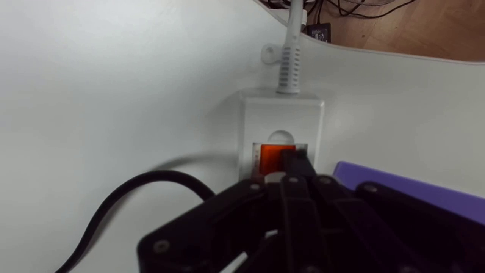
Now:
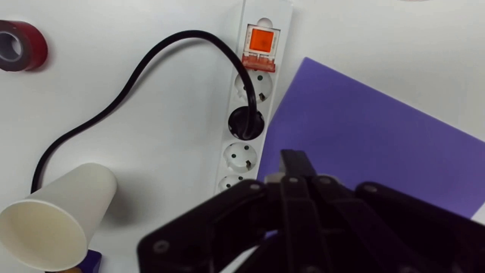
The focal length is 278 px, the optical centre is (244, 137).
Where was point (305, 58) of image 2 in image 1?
[340, 162]
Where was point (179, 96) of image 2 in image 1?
hidden
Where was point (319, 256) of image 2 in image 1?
on the gripper
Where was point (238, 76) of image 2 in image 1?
hidden
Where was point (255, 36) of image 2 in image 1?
[268, 157]
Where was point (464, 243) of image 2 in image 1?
on the gripper
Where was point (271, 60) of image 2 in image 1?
hidden
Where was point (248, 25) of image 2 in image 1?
[254, 143]
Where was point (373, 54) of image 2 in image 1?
[443, 140]
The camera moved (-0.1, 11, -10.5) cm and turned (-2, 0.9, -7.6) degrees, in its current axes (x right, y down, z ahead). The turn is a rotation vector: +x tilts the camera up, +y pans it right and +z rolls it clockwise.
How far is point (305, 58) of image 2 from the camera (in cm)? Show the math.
In image 1: (340, 162)
Lens distortion: small
Corrected for the turn = (340, 162) rotated by (2, -0.9, 7.6) degrees = (331, 164)
Shift in y = 164 - 58 = 106 px
Pixels from centre = 164 - 137 = 27 px
Depth = (focal length · move down - pixels from centre · move ahead) / shift = (278 · 11 - 27 · (-10.5)) / 106 = (3058 - (-283.5)) / 106 = 3341.5 / 106 = 31.5 cm
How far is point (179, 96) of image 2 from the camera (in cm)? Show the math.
In image 1: hidden, so can't triangulate
Depth ≈ 33.4 cm
